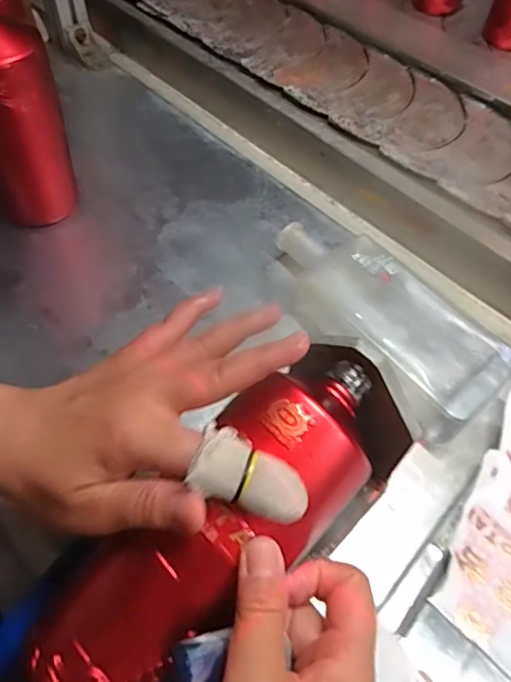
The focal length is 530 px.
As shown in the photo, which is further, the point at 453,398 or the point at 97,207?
the point at 97,207

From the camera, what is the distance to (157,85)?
77.6 cm

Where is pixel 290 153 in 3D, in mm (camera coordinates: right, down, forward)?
(46, -253, 666)

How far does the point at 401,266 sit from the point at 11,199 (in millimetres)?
386

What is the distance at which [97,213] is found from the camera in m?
0.563

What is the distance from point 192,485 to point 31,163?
1.207 feet

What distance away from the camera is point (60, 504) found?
27.0 centimetres

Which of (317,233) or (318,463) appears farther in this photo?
(317,233)

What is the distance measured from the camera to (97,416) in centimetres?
27.5

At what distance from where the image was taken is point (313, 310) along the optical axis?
1.540ft

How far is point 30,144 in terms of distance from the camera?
45.5 cm

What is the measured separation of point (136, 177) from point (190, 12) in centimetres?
41.1

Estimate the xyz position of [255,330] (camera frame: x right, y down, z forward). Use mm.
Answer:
(0, -9, 304)

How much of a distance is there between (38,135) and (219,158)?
0.790 feet

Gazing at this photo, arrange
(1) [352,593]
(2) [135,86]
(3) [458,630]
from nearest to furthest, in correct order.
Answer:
1. (1) [352,593]
2. (3) [458,630]
3. (2) [135,86]

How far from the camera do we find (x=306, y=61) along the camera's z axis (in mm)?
708

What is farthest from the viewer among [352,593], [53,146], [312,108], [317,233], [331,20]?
[331,20]

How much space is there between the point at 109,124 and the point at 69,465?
53.3 cm

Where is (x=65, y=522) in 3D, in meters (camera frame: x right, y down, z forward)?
(-0.093, 0.084, 0.273)

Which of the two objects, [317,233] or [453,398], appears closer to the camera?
[453,398]

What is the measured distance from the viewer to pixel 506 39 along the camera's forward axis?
74.7 centimetres

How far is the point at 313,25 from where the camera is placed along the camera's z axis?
771 mm

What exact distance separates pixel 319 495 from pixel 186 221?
1.158 ft
